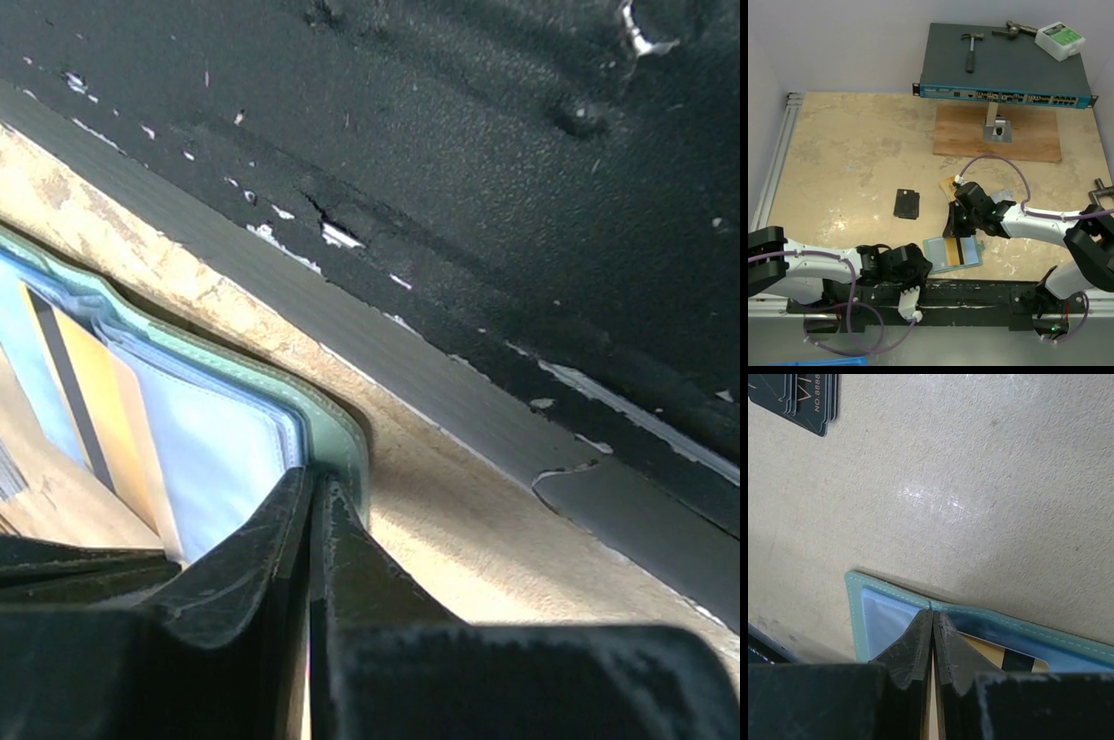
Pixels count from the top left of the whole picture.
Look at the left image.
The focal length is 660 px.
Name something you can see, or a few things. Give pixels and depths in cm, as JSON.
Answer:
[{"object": "black rail", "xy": [691, 232], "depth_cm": 7.0}]

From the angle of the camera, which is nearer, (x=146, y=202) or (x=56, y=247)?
(x=146, y=202)

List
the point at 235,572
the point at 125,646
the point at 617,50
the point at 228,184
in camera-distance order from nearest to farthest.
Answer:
the point at 125,646, the point at 617,50, the point at 235,572, the point at 228,184

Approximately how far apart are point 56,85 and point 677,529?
0.439ft

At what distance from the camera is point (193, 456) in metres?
0.168

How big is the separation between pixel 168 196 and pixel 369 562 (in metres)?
0.083

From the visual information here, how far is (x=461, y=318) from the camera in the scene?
9.6 cm

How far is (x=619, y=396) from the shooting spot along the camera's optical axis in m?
0.088

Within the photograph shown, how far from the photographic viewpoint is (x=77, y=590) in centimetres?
19.8

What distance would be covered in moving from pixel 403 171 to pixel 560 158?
22 mm

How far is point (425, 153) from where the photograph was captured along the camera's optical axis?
3.31 inches

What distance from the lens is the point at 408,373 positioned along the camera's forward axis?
4.65 inches

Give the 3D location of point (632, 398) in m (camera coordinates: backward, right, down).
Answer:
(-0.087, 0.034, 0.004)

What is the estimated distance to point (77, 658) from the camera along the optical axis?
3.1cm

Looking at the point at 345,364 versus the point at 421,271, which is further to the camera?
the point at 345,364

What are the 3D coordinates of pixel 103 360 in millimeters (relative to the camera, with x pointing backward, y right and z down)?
(-168, -68, -3)

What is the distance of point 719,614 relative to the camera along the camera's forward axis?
105 mm

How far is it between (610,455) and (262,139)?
0.071 meters
